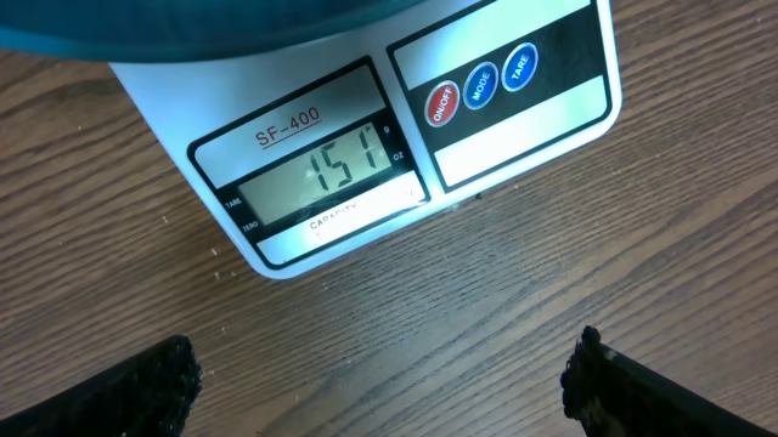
finger-to-scale at pixel (333, 135) gap:
7.6 cm
